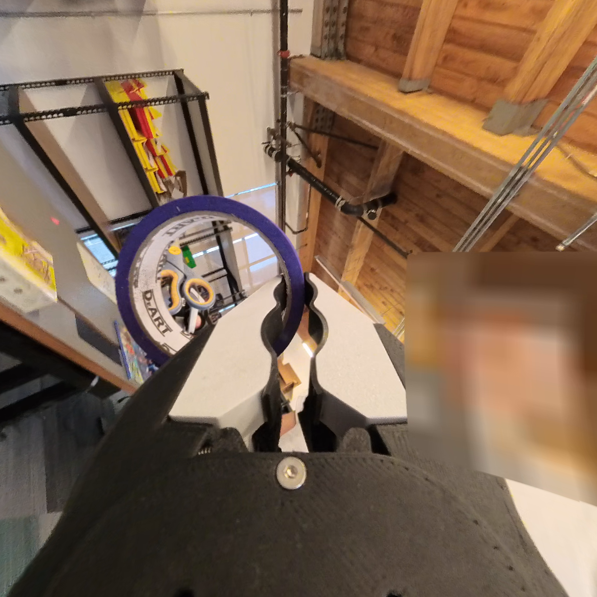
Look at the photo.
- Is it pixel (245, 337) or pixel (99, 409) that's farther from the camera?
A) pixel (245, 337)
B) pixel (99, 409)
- B) pixel (99, 409)
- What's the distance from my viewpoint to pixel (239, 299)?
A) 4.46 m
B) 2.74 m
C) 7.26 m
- A) 4.46 m
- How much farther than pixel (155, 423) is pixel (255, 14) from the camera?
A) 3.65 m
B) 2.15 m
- B) 2.15 m
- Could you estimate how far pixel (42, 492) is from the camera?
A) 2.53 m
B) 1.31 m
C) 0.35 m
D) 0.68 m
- B) 1.31 m
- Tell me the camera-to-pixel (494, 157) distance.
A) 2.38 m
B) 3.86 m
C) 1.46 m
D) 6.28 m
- C) 1.46 m
